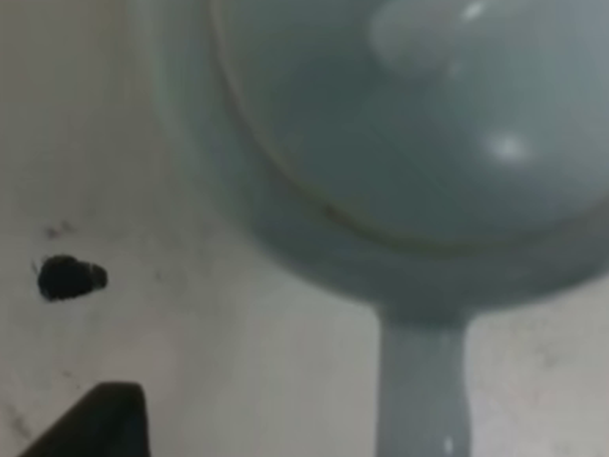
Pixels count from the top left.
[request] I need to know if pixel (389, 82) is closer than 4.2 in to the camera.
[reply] nope
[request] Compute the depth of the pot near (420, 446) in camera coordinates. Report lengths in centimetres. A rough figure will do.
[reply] 17 cm
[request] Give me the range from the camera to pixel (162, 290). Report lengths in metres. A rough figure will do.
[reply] 0.17 m
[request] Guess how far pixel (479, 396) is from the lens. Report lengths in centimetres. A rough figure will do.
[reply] 17 cm
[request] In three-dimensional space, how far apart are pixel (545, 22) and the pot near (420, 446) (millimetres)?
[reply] 78 mm
